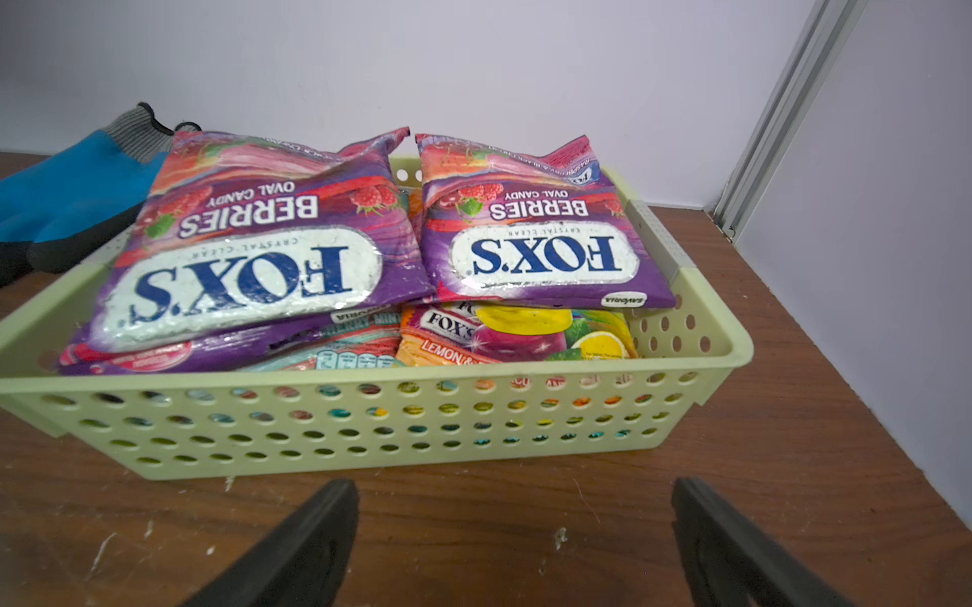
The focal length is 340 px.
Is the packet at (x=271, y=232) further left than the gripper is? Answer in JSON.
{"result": true}

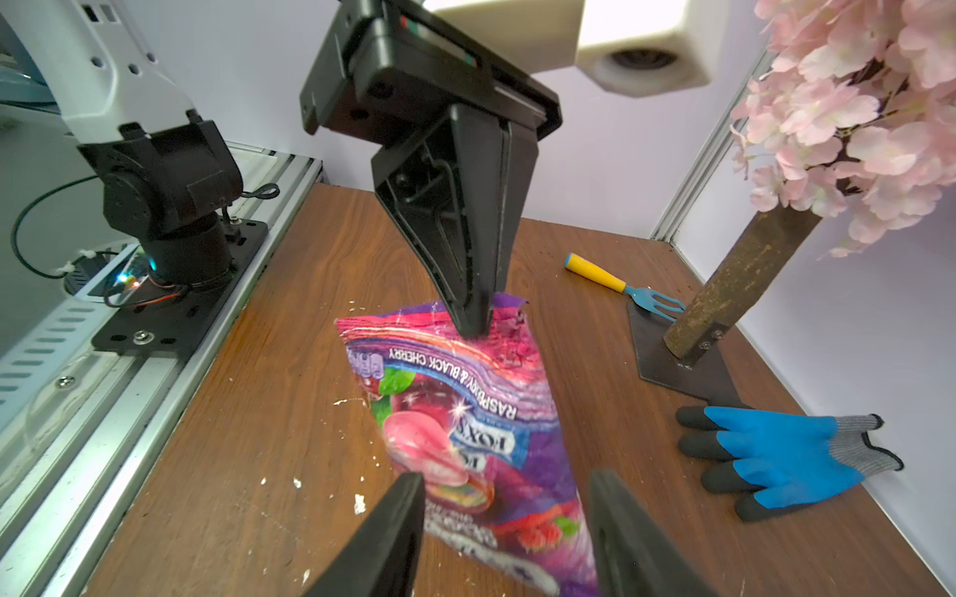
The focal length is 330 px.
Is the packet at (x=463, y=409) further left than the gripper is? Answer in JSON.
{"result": true}

